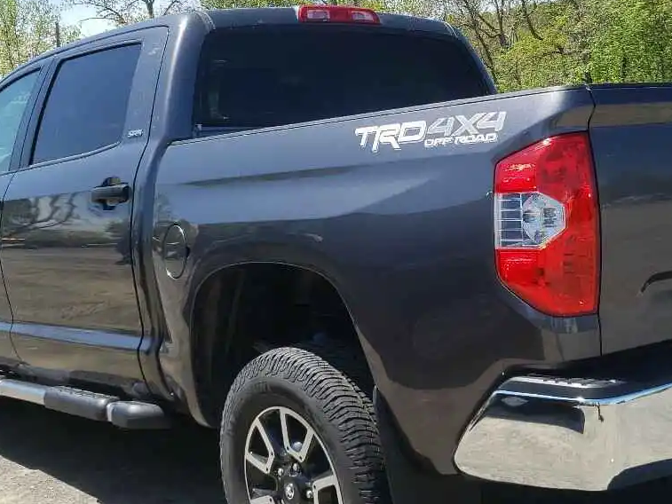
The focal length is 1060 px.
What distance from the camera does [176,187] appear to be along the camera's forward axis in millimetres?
3752

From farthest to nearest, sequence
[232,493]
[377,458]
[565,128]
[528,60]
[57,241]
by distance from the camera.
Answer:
[528,60] > [57,241] > [232,493] > [377,458] > [565,128]

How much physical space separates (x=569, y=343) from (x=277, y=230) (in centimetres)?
107

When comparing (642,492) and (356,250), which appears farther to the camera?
(642,492)

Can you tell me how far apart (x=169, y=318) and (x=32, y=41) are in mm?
60410

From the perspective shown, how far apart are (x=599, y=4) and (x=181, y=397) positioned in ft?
127

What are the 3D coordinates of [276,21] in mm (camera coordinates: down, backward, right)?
(-949, -4318, -245)

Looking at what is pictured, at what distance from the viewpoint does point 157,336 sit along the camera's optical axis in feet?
12.9

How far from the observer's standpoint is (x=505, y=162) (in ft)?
8.50

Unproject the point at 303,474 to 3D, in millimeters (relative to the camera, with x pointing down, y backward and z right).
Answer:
(686, -3336, -101)

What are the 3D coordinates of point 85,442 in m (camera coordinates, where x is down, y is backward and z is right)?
(1.03, -5.86, -1.36)

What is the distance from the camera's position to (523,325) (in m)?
2.59

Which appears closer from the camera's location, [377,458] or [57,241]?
[377,458]

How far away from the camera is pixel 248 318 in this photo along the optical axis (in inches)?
149

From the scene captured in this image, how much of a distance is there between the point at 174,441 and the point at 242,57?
7.72 ft

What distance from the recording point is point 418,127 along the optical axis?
2.84 m

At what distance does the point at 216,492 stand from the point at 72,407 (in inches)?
31.4

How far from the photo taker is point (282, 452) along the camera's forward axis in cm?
341

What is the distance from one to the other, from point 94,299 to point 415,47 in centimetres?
175

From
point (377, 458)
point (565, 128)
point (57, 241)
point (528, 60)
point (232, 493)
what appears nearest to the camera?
point (565, 128)

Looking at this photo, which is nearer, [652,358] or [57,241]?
[652,358]

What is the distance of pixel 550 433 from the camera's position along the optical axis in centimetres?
252

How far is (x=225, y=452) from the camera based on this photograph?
142 inches
